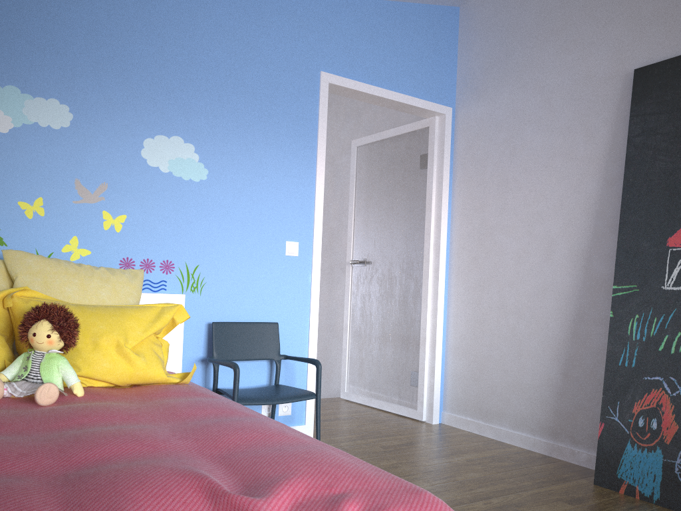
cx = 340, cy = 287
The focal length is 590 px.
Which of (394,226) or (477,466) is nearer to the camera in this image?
(477,466)

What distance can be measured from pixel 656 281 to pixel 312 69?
214 centimetres

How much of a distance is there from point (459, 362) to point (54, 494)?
307 centimetres

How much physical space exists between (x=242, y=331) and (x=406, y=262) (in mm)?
1502

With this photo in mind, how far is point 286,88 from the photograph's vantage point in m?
3.30

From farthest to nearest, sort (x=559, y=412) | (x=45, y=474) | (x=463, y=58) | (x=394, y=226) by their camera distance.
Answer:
(x=394, y=226)
(x=463, y=58)
(x=559, y=412)
(x=45, y=474)

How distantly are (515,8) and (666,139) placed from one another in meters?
1.41

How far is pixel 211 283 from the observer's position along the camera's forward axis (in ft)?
10.1

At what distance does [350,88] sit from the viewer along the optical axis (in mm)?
3528

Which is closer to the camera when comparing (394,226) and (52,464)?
(52,464)

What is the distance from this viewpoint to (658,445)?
101 inches

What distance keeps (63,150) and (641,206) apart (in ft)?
8.84

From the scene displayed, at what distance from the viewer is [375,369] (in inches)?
173

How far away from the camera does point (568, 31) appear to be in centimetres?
327

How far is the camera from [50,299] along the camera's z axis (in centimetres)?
221

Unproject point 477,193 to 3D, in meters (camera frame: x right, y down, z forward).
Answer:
(0.88, -0.61, 3.79)

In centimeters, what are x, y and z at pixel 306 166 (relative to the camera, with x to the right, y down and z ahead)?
(-19, -70, 338)

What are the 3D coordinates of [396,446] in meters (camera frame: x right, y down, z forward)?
(0.32, 0.89, 3.32)

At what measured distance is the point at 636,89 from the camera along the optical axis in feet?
9.42

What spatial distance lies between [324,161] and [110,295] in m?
1.50

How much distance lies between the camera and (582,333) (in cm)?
312

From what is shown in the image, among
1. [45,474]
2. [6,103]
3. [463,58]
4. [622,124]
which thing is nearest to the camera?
[45,474]

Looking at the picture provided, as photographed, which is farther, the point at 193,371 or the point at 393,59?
the point at 393,59
